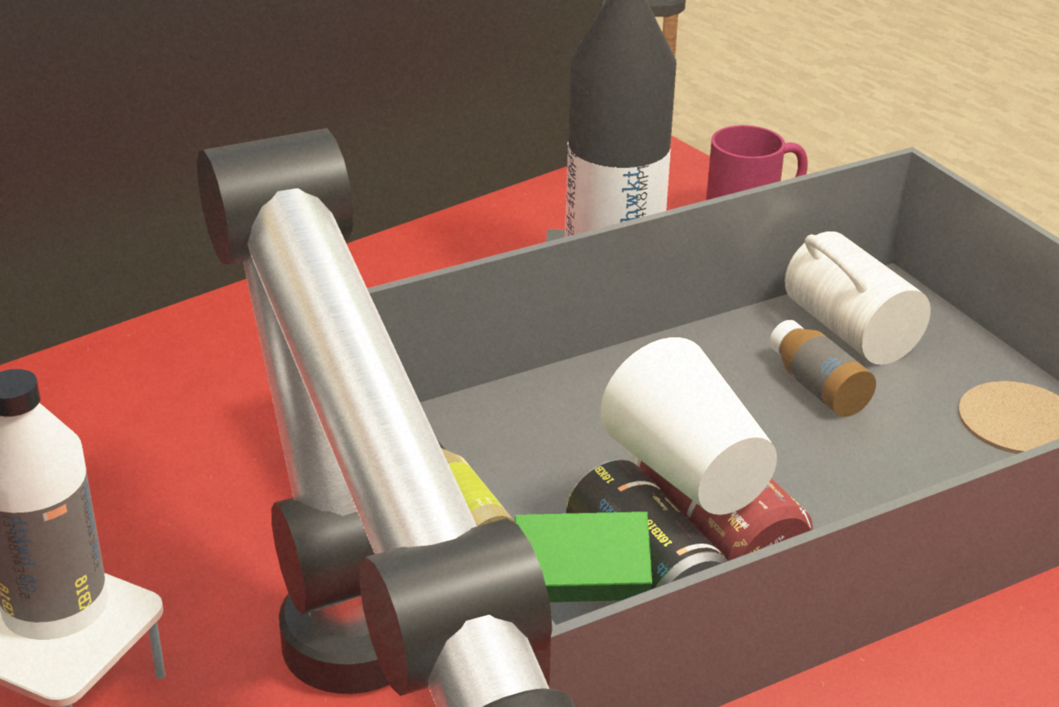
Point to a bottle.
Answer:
[823,368]

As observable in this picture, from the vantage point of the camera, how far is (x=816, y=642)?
3.487ft

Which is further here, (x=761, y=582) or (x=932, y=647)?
(x=932, y=647)

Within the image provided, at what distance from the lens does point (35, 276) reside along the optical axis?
1485 mm

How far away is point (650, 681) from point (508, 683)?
23.1 cm

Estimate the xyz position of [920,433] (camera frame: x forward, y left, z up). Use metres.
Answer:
(1.292, -0.316, -0.064)

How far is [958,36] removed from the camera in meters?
4.02

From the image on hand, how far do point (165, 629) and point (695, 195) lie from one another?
0.76 m

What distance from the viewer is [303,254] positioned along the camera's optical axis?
944 millimetres

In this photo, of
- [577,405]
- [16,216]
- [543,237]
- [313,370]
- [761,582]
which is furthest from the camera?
[543,237]

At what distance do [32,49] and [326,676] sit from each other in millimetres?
655

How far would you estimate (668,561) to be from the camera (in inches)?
41.93

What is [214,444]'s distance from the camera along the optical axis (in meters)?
1.27

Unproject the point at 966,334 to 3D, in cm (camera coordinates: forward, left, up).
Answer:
(141.5, -38.7, 1.7)

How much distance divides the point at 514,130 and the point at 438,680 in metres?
1.06

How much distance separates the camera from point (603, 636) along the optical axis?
0.95m

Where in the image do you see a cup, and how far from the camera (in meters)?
(688, 425), 1.063 meters

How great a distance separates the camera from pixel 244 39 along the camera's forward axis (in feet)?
4.95

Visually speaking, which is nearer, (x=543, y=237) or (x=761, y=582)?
(x=761, y=582)
